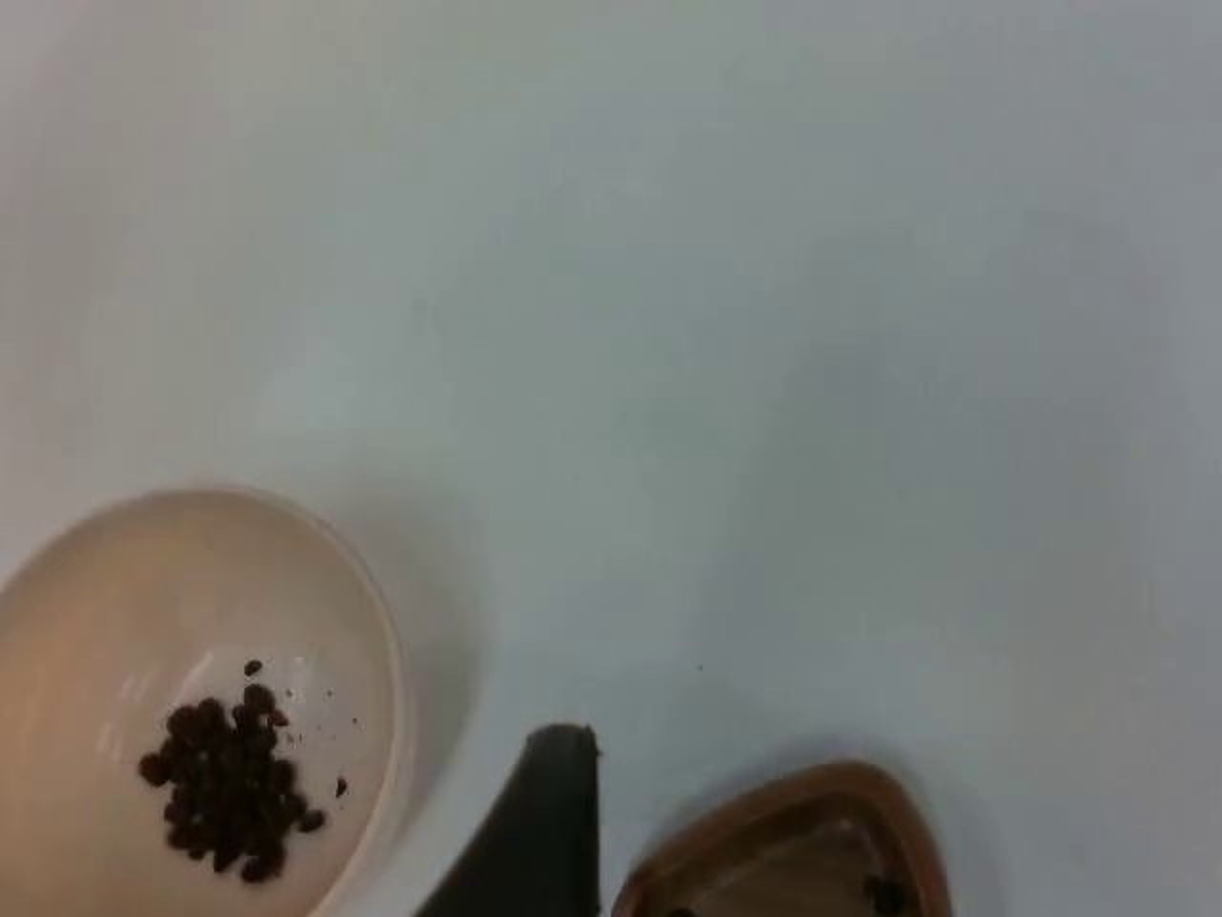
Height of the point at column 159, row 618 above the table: 26 millimetres.
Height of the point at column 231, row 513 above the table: 63 millimetres.
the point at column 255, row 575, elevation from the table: 28 millimetres.
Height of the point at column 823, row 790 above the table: 28 millimetres.
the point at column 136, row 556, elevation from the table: 52 millimetres.
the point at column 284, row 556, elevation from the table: 43 millimetres.
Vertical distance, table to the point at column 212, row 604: 21 millimetres.
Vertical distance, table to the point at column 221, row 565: 36 millimetres.
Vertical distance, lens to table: 371 millimetres.
